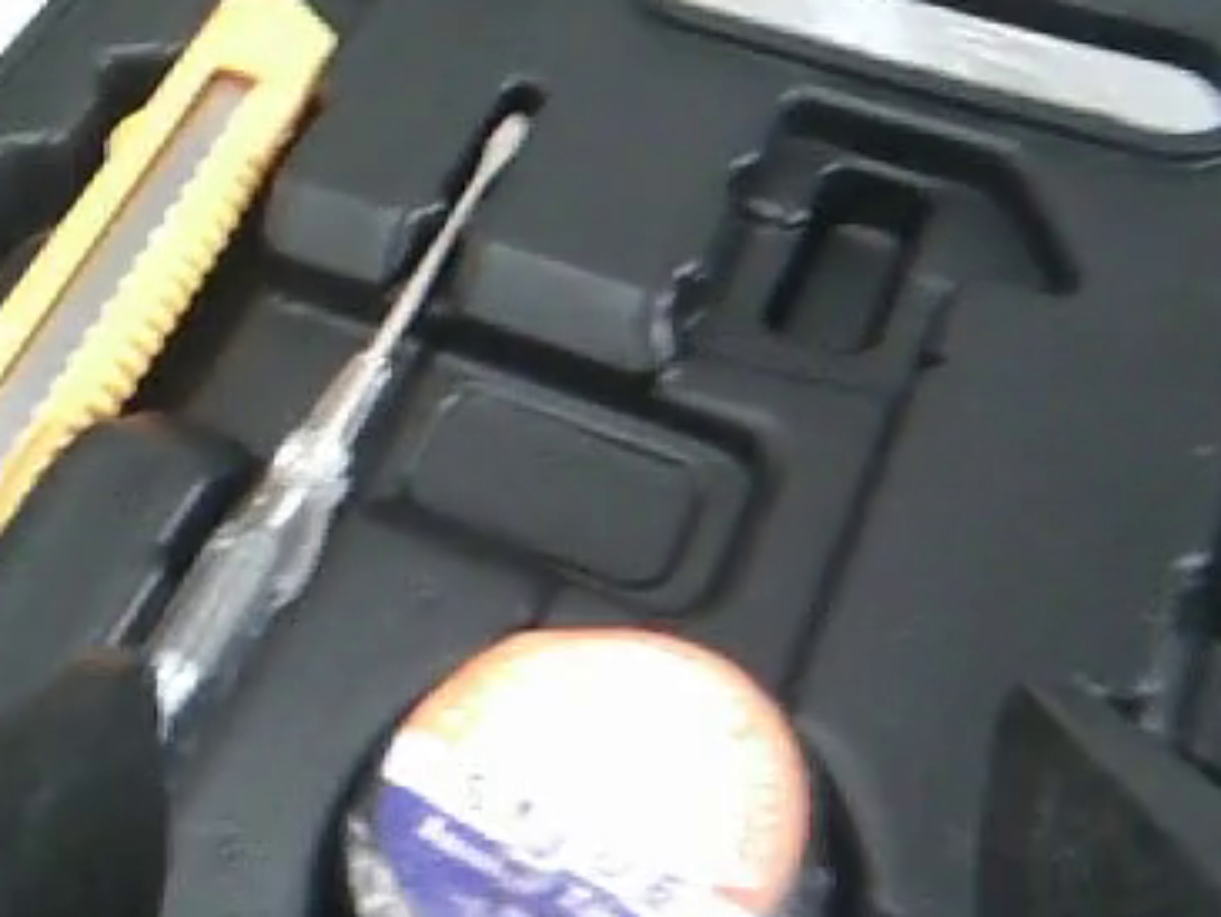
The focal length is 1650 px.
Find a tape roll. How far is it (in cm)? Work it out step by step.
Pixel: (580, 881)
Edge pixels: (353, 916), (809, 825)
Size in pixels = √((809 - 353)² + (916 - 825)²) = 465 px
Physical size ≈ 5.1 cm
Distance = focal length × physical size / size in pixels = 1650 × 5.1 / 465 = 18.1 cm
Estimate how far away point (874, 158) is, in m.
0.263
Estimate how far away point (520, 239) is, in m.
0.245
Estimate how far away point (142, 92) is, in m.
0.271
